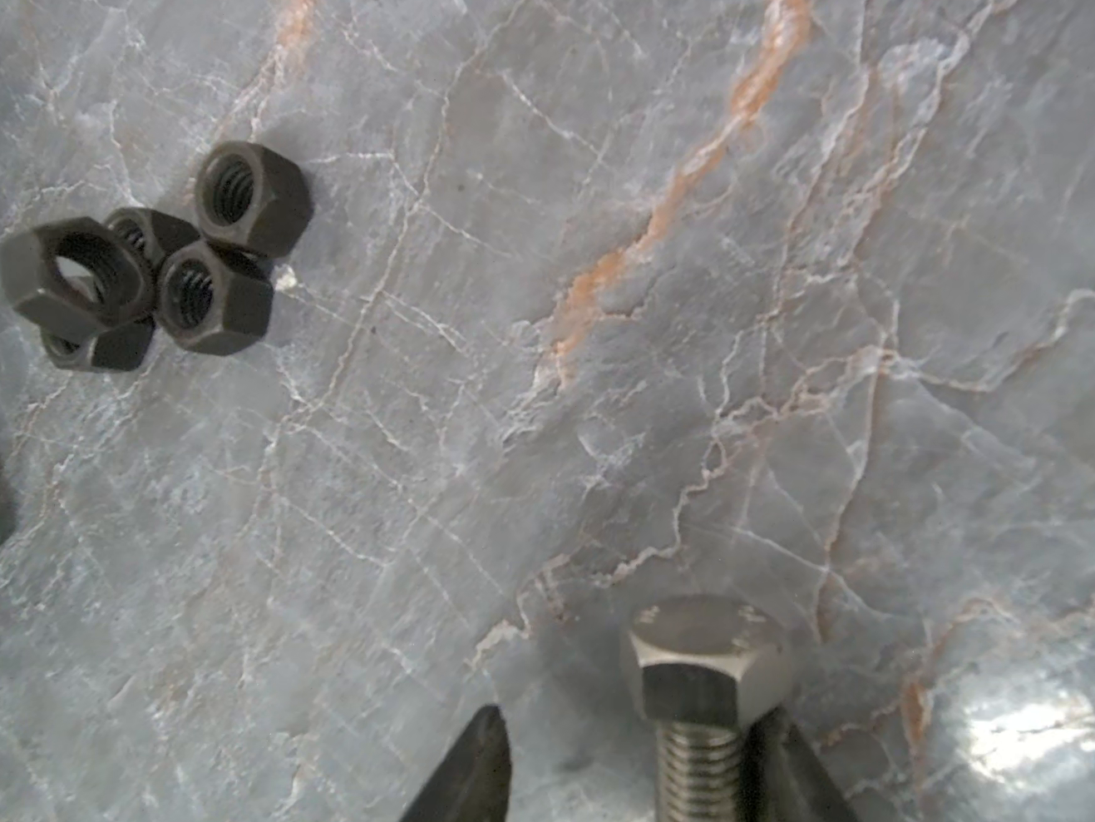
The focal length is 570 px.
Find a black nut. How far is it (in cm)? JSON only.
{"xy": [248, 205], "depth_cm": 12.7}
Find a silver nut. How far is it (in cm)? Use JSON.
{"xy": [76, 306], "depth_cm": 11.1}
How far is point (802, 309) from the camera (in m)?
0.098
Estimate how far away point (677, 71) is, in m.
0.106
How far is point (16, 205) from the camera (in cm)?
15.8
